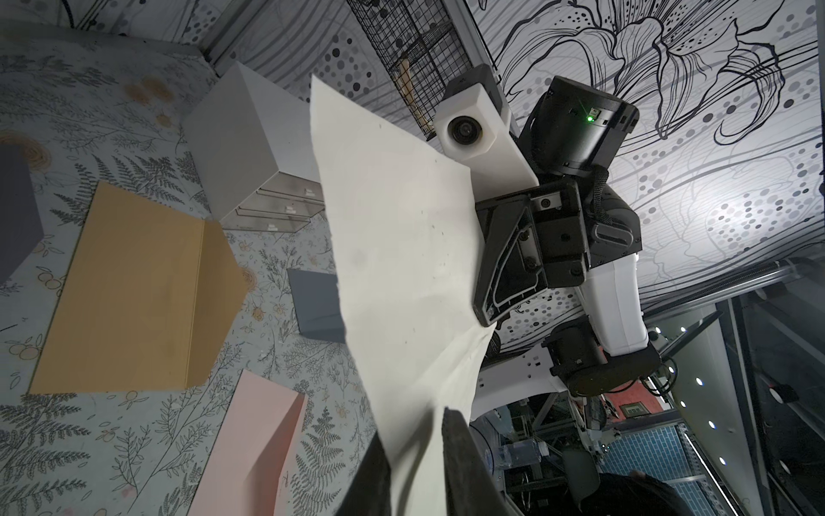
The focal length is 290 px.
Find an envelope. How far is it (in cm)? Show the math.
Pixel: (250, 465)
Edge pixels: (215, 442), (292, 471)
Size in the image = sqrt((292 - 215)**2 + (471 - 442)**2) = 82 px
Actual size ~ 10.6 cm
Distance = focal length * actual size / size in the image = 290 * 10.6 / 82 = 37.5 cm
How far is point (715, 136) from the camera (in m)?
0.573
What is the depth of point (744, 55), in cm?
51.2
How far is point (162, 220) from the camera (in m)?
0.375
